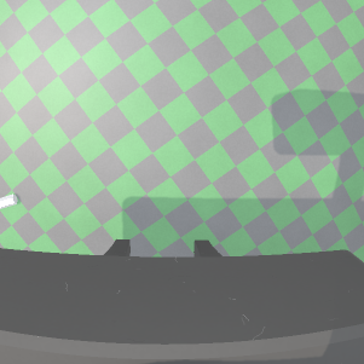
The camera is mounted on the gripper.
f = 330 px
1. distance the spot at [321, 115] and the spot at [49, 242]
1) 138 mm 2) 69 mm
1)
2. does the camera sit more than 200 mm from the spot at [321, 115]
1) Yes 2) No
2)
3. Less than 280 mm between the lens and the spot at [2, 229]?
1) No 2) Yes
2)
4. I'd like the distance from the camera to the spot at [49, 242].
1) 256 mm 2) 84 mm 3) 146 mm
3)
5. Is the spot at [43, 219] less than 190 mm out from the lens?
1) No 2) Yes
2)
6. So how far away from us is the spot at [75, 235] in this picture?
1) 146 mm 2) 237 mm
1)
